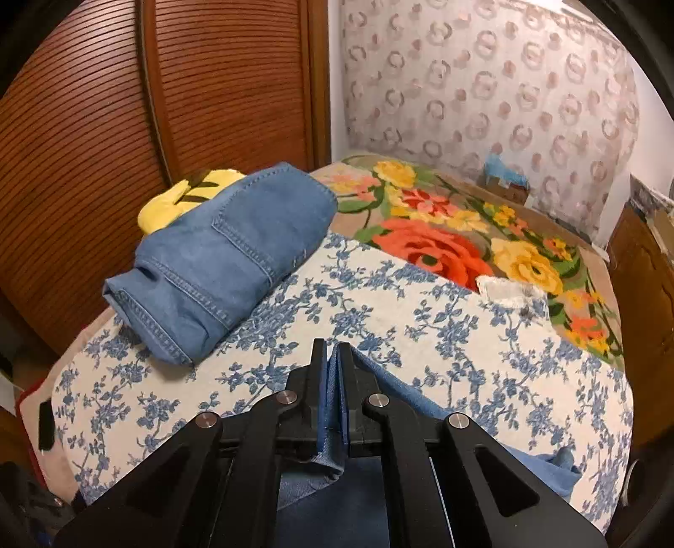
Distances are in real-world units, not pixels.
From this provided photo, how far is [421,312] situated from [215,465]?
0.245 meters

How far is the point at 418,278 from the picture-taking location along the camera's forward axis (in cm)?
29.4

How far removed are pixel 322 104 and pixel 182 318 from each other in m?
2.062

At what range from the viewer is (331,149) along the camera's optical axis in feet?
6.847

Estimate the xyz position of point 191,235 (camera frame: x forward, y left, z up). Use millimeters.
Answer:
(273, 162, 53)

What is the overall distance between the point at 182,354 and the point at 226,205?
0.628 feet

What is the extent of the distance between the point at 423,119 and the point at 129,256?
1920 millimetres

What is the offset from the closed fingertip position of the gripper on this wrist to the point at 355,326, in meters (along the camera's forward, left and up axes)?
(0.124, -0.025, -0.010)

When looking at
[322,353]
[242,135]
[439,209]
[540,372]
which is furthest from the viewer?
[439,209]

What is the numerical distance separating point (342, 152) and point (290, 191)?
2068mm

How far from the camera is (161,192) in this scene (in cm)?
68.7

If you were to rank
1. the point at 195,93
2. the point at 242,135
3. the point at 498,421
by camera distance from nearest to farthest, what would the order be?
the point at 498,421, the point at 195,93, the point at 242,135

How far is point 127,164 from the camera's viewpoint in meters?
0.539

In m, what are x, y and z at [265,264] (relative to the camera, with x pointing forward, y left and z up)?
(0.263, 0.066, 0.016)

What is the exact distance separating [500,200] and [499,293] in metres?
0.677

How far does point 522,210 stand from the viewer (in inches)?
37.50

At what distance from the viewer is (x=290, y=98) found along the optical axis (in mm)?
903

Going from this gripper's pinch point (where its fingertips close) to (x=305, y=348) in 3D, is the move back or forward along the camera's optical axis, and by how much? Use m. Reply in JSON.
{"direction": "forward", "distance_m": 0.108}

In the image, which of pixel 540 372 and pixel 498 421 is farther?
pixel 540 372

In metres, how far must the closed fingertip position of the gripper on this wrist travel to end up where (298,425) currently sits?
0.061

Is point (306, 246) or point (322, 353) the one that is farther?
point (306, 246)

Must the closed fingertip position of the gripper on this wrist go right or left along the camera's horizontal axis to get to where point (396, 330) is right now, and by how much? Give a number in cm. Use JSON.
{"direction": "right", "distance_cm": 6.5}

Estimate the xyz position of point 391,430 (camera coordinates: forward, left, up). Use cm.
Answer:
(6.3, -1.8, -4.2)

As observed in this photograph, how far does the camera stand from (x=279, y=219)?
292mm

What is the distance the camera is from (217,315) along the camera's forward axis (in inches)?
8.91

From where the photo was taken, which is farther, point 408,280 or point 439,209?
point 439,209

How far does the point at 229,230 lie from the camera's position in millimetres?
278
